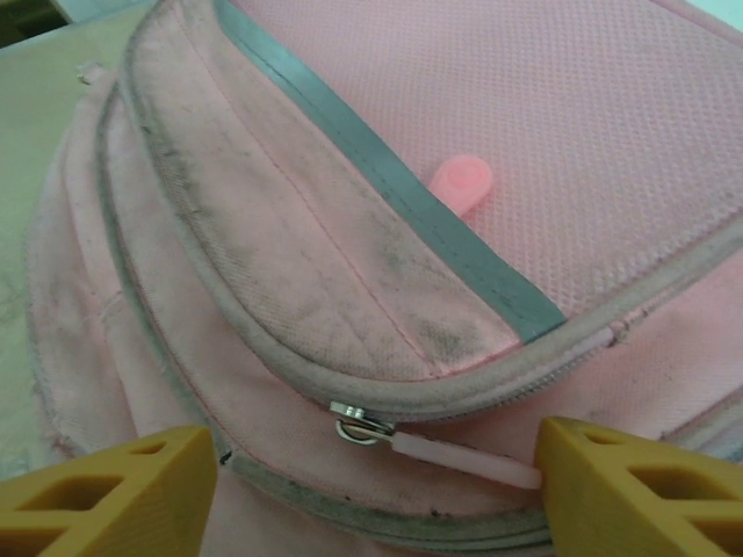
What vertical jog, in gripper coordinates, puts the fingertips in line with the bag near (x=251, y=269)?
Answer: up: 2.7 centimetres
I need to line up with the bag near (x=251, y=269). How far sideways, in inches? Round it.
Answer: left: 1 inch
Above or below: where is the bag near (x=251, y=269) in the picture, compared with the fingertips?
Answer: above
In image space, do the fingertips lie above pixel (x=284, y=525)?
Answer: yes
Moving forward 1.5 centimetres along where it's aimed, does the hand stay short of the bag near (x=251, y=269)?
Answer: yes
